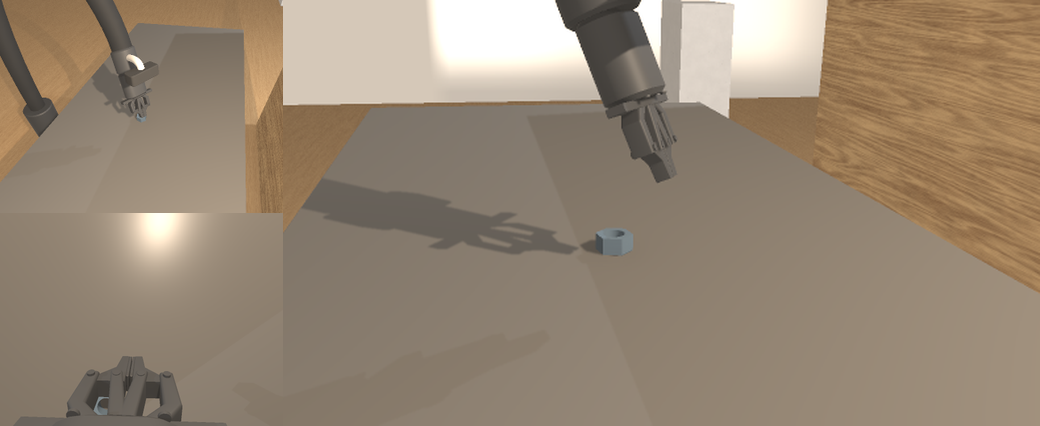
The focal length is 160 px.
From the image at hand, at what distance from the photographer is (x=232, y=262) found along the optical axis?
0.682ft

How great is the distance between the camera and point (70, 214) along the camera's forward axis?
0.21 meters

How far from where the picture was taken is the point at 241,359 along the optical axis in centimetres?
19.2

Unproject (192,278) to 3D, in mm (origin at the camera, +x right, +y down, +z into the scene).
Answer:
(64, -52, 204)

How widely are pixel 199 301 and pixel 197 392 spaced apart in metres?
0.11

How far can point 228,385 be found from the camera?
188mm

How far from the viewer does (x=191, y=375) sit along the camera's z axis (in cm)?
18.8

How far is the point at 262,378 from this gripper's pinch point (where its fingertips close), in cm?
16.9

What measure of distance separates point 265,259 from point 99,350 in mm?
240

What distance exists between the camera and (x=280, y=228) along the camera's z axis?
216mm

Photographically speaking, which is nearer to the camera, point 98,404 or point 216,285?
point 98,404

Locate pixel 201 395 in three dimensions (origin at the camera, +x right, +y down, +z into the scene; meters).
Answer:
(0.069, 0.087, 0.185)

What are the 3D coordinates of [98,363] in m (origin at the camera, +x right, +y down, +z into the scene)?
(-0.050, 0.051, 0.187)

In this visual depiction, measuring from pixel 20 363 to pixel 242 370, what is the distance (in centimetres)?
25.8

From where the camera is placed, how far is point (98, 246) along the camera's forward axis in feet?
0.68

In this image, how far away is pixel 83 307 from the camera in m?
0.20

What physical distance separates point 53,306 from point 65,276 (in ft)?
0.13

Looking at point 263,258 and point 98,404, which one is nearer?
point 98,404

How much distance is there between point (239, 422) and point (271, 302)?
0.15 m

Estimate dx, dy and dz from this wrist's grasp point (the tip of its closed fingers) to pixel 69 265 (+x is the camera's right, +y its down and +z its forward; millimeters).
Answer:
(-83, -100, 83)

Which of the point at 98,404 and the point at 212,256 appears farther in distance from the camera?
the point at 212,256

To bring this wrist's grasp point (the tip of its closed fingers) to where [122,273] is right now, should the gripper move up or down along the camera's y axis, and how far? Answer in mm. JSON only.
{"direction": "up", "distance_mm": 90}

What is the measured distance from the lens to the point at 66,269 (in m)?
0.20

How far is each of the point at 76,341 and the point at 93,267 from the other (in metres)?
0.09

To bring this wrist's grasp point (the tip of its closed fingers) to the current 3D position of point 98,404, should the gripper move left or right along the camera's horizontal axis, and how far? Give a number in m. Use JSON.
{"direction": "left", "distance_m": 0.040}
